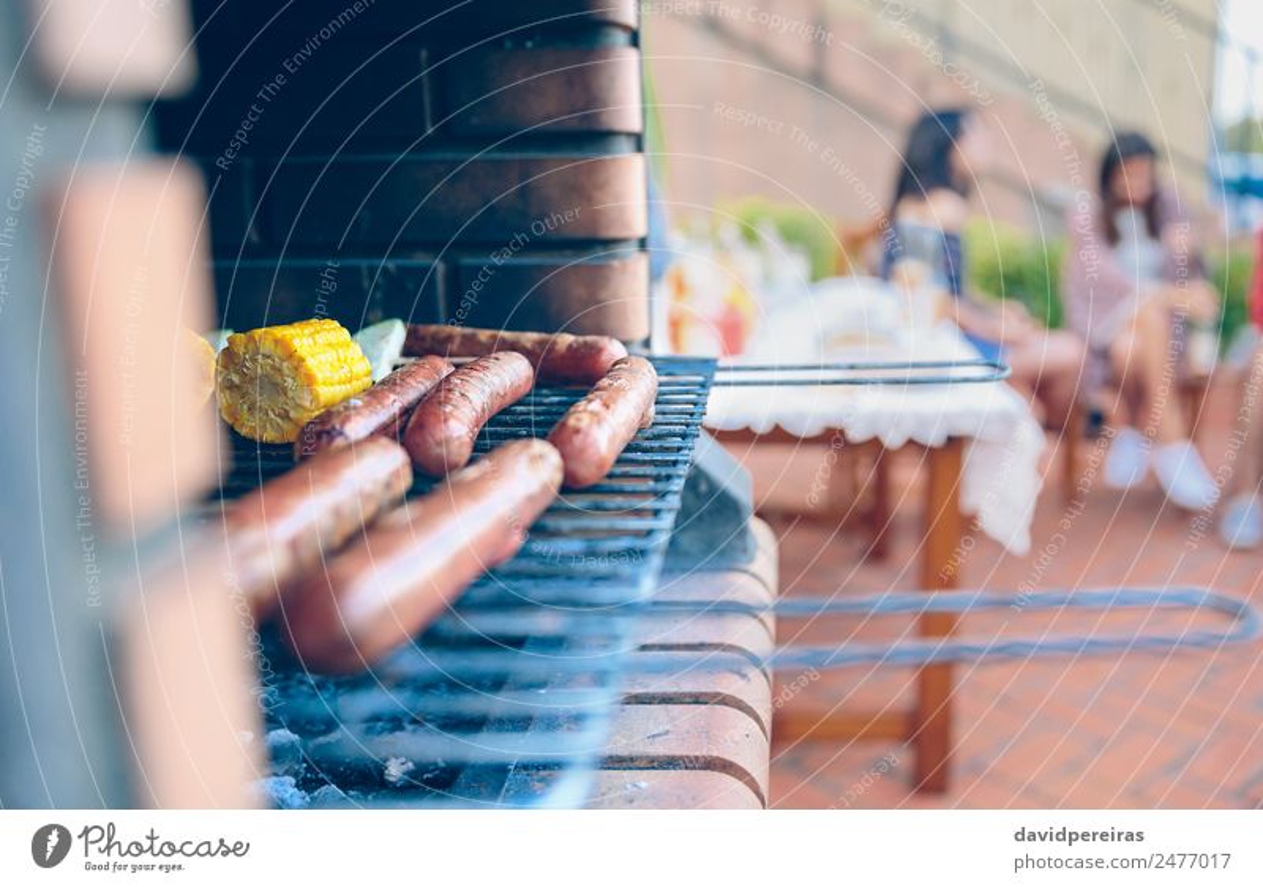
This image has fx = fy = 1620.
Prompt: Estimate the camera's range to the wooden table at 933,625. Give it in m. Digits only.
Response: 3.80

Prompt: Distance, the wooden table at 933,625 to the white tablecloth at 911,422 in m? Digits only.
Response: 0.50

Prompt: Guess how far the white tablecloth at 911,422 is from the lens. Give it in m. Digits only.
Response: 3.91

